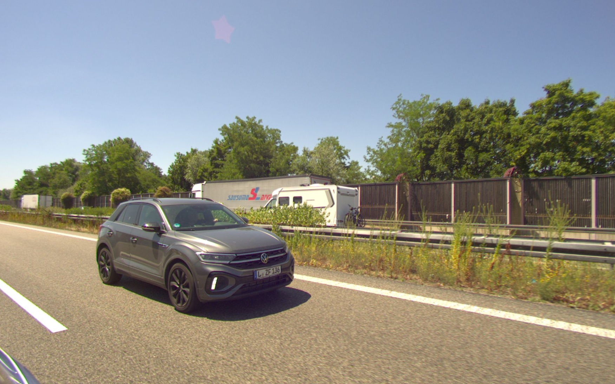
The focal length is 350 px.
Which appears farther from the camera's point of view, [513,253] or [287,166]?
[287,166]

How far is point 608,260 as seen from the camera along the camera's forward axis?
583 cm

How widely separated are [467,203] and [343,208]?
41.3 ft

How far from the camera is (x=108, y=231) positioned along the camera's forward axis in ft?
22.0

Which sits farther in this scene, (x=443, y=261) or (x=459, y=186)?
(x=459, y=186)

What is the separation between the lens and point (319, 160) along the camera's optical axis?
42.0 metres

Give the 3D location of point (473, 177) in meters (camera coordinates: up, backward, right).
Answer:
(1.02, -26.76, 12.46)

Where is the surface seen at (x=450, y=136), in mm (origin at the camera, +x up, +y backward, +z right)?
(4267, -28121, 11303)

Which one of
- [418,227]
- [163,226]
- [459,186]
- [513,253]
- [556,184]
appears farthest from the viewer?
[459,186]

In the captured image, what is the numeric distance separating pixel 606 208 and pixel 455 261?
2089cm

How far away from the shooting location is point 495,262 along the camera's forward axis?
6.30 m

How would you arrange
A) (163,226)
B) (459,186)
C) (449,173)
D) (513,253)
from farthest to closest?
(449,173) → (459,186) → (163,226) → (513,253)

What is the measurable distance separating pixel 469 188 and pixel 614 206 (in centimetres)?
801

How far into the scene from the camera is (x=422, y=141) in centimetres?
2954

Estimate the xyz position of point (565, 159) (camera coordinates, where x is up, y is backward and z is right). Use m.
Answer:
(2.09, -23.85, 17.12)

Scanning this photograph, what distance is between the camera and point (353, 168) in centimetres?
4526

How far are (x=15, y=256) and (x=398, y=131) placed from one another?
28.6 m

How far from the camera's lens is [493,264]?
246 inches

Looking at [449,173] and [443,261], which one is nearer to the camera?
[443,261]

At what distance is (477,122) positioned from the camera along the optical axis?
90.3ft

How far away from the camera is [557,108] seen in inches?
1001

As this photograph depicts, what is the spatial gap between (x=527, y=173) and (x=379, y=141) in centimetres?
1211

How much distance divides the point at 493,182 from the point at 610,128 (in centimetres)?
728
